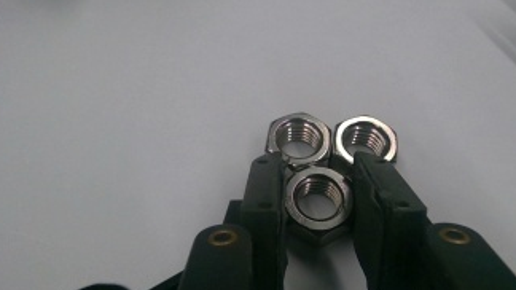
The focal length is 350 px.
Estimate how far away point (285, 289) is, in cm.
10.0
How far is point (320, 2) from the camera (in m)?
0.17
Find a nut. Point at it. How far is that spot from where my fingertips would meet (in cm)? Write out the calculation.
Where the fingertips would meet: at (316, 179), depth ≈ 11.2 cm
Nut: at (298, 128), depth ≈ 10.5 cm
Forward = object depth − fingertip depth = 10.5 − 11.2 = -0.7 cm
Right of the fingertips ≈ -0.6 cm
Down from the fingertips ≈ -1.6 cm
Total distance = √(forward² + right² + down²) = √((-0.7)² + (-0.6)² + (-1.6)²) = 1.8 cm
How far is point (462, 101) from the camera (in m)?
0.14
